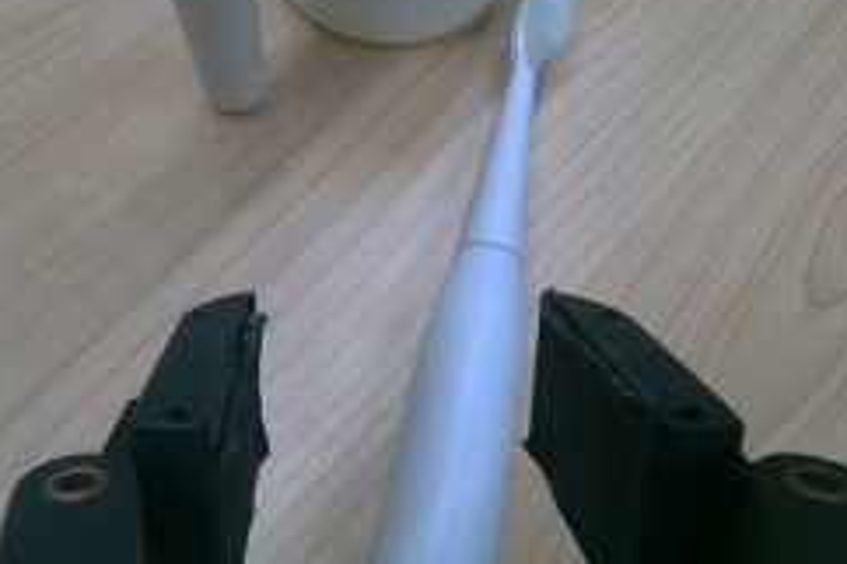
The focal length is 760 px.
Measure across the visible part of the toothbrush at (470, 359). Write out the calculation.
Physical span ≈ 2.2 cm
Edge pixels: (422, 350), (518, 369)
Span in the image = √((518 − 422)² + (369 − 350)²) = 98 px
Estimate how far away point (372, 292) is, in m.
0.193
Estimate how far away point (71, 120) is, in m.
0.211
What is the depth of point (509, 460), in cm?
16.9
